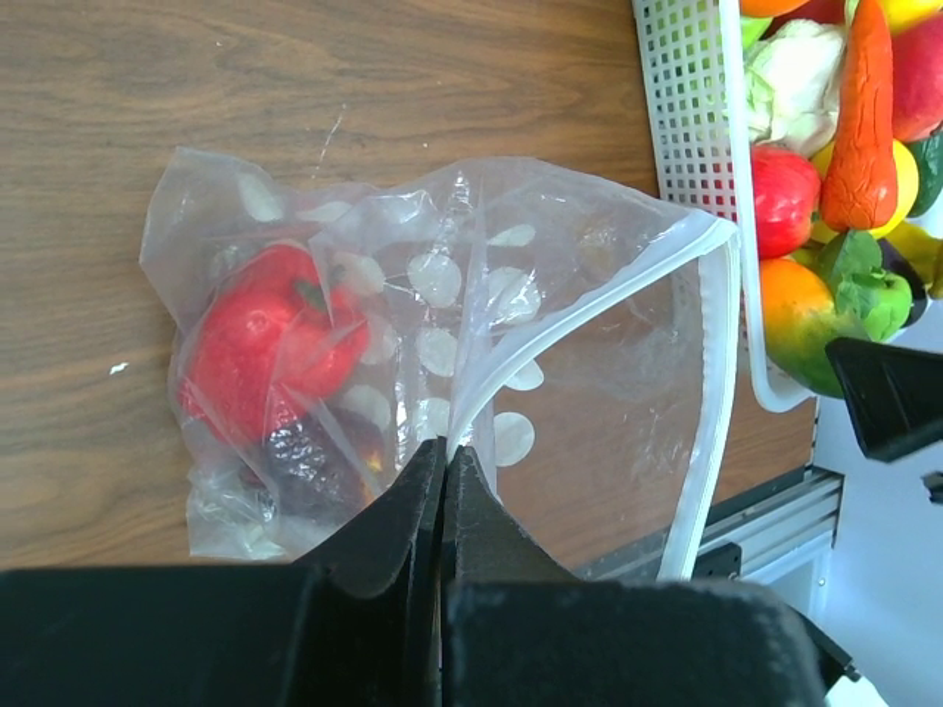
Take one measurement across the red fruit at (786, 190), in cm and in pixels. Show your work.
Physical size ≈ 6.6 cm
Endpoints: (784, 149), (791, 250)
Size in pixels = √((791 - 784)² + (250 - 149)²) = 101 px
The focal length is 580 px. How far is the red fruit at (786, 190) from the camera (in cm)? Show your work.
Distance from the camera = focal length × physical size / size in pixels = 580 × 6.6 / 101 = 37.9 cm
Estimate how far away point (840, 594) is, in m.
0.711
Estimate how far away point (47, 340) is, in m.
0.266
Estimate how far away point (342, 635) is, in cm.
4.3
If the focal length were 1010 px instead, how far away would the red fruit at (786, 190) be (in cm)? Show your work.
Distance from the camera = focal length × physical size / size in pixels = 1010 × 6.6 / 101 = 66.0 cm
